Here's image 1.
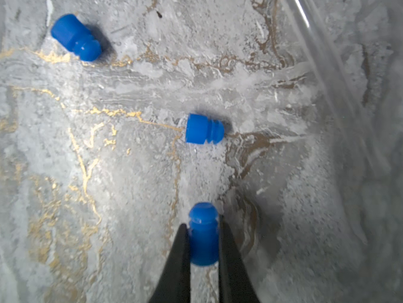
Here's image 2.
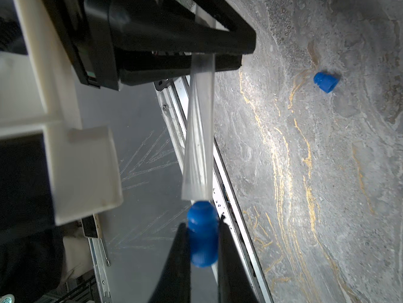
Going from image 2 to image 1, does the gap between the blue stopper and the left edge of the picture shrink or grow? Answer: shrink
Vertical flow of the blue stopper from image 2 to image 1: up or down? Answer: up
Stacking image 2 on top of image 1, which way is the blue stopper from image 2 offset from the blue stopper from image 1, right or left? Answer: right
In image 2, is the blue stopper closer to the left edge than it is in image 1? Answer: no
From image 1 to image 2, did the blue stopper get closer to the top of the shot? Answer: no
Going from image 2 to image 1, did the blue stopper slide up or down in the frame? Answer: up
